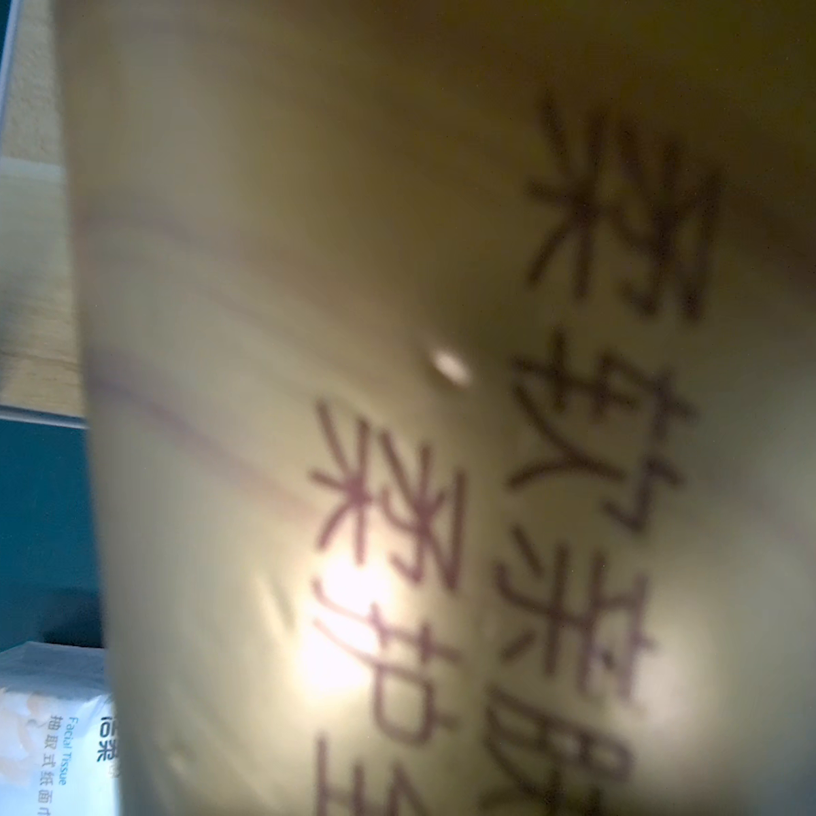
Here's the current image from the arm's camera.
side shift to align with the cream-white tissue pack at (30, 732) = 8 in left
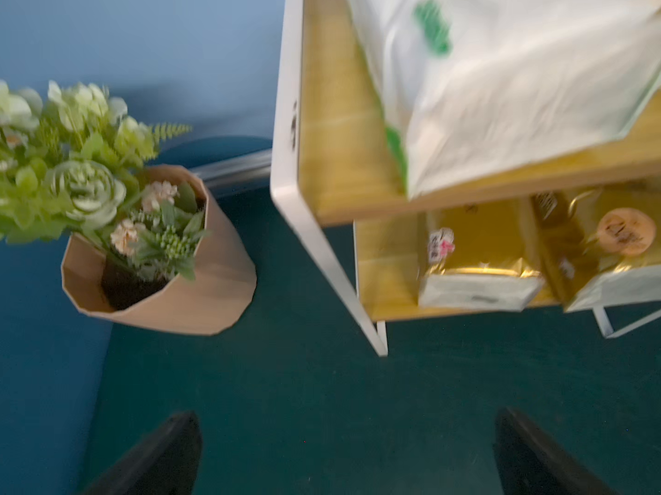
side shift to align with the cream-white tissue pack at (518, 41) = 2 in right
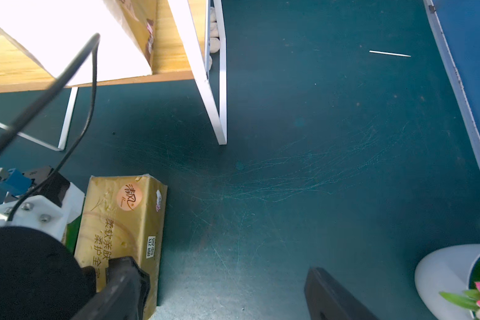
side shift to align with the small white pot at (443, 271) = 9 in right
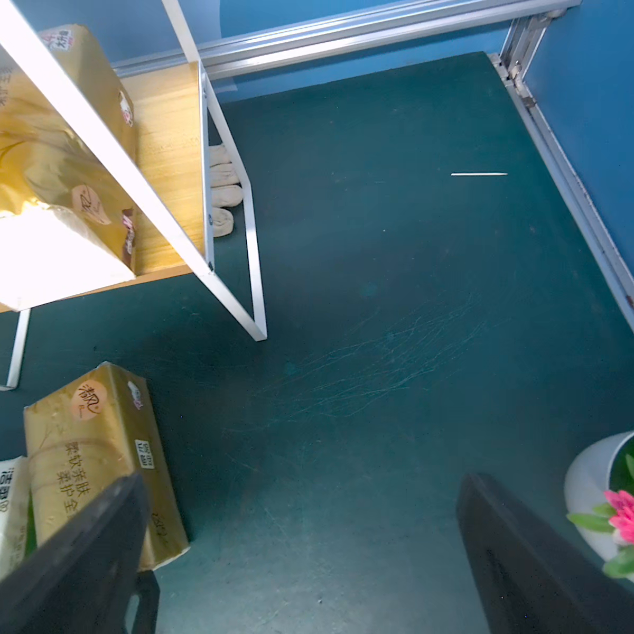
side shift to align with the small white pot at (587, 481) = 8 in right
